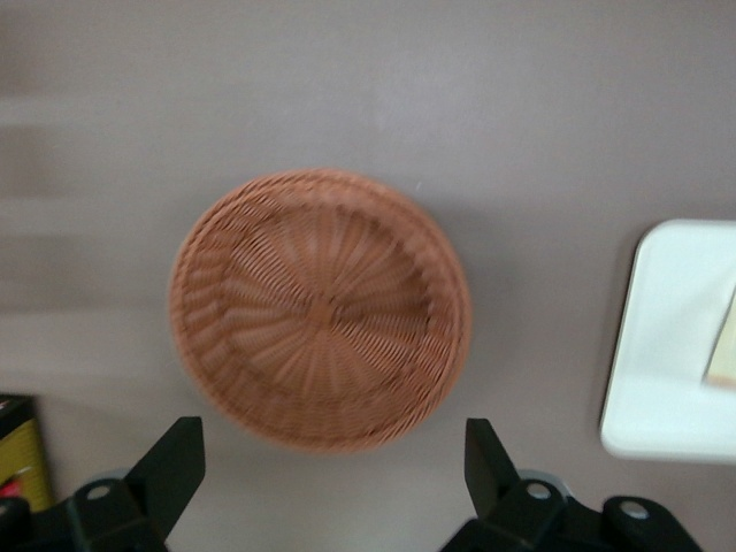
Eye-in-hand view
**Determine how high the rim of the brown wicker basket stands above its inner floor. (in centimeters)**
about 4.9 cm

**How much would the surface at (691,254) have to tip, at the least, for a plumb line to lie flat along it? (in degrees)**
about 89°

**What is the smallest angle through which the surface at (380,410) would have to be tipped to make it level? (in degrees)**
about 56°

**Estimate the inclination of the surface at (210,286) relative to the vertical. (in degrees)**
about 33°

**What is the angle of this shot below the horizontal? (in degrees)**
about 74°

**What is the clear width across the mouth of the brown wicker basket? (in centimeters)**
about 27.5 cm

